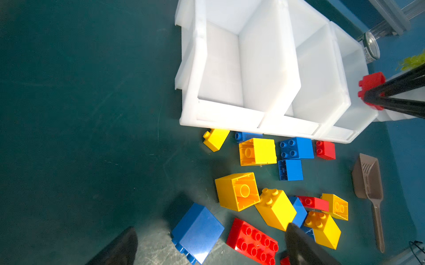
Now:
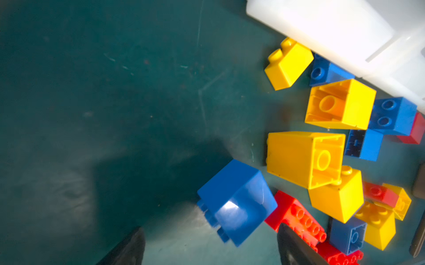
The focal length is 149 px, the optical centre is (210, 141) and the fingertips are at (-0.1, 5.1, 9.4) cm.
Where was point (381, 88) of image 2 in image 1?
[281, 135]
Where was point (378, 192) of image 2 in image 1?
[310, 201]
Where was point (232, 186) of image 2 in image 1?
[189, 222]
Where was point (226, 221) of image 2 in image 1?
[191, 249]
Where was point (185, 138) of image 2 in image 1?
[158, 196]
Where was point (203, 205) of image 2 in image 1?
[175, 241]
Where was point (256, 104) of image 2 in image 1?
[203, 163]
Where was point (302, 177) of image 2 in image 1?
[234, 205]
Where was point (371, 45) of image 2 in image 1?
[255, 121]
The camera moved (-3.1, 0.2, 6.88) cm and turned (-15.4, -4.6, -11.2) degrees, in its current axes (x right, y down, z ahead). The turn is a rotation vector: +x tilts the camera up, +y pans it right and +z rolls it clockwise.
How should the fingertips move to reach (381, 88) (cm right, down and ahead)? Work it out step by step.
In image 1: (281, 135)
Lens distortion: small
Without the rotation = (281, 135) rotated by (15.4, 4.6, 11.2) degrees = (303, 109)
Shift in x = 303 - 381 = -78 px
Pixels from centre = 303 - 210 = 93 px
Depth = (focal length · move right - pixels from centre · move ahead) / shift = (149 · (-3.1) - 93 · 6.88) / (-78) = (-461.9 - 639.84) / (-78) = -1101.74 / (-78) = 14.1 cm
Right of the camera ≈ 16.2 cm
Down from the camera ≈ -4.8 cm
From the fingertips = (right, down, depth) - fingertips = (16.2, -4.8, 14.1) - (-0.1, 5.1, 9.4) = (16.3, -9.9, 4.7) cm
Between the fingers? no
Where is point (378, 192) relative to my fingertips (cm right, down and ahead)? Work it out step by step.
In image 1: (310, 201)
Lens distortion: small
Without the rotation = (310, 201) rotated by (15.4, 4.6, 11.2) degrees = (309, 179)
Shift in x = 309 - 378 = -69 px
Pixels from centre = 309 - 210 = 99 px
Depth = (focal length · move right - pixels from centre · move ahead) / shift = (149 · (-3.1) - 99 · 6.88) / (-69) = (-461.9 - 681.12) / (-69) = -1143.02 / (-69) = 16.6 cm
Right of the camera ≈ 18.8 cm
Down from the camera ≈ 5.1 cm
From the fingertips = (right, down, depth) - fingertips = (18.8, 5.1, 16.6) - (-0.1, 5.1, 9.4) = (18.9, 0.0, 7.2) cm
Between the fingers? no
